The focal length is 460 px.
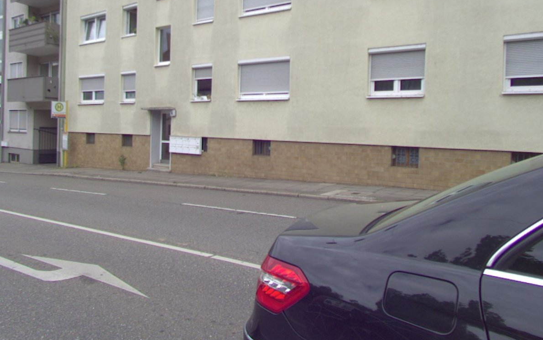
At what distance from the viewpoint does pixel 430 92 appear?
12215 millimetres

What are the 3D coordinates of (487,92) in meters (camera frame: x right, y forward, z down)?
(5.29, 11.46, -1.86)

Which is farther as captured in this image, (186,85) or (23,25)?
(23,25)

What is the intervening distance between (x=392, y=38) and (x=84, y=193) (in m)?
9.53

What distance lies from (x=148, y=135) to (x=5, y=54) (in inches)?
578

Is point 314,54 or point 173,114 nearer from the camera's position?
point 314,54

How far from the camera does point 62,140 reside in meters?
22.4

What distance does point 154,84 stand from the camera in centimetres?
1857

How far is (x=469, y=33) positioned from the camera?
11.6m

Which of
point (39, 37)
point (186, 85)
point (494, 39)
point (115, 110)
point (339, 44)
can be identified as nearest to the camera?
point (494, 39)

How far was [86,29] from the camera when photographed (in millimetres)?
21895

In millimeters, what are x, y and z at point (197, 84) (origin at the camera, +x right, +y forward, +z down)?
(-2899, 17420, -3236)

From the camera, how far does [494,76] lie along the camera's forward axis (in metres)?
11.3

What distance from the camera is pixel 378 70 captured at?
43.1 ft

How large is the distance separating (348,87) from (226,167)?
543 cm

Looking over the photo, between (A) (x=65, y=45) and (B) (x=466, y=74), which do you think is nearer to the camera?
(B) (x=466, y=74)

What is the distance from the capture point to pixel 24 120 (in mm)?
25556

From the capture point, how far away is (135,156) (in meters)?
19.6

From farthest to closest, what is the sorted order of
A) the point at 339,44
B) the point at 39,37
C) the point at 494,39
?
1. the point at 39,37
2. the point at 339,44
3. the point at 494,39

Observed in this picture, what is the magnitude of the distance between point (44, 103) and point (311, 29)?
55.4ft

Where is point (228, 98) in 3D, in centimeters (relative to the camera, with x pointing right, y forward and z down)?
(-155, 1622, -248)

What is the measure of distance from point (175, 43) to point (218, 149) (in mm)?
4719

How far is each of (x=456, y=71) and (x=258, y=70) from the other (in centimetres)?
647
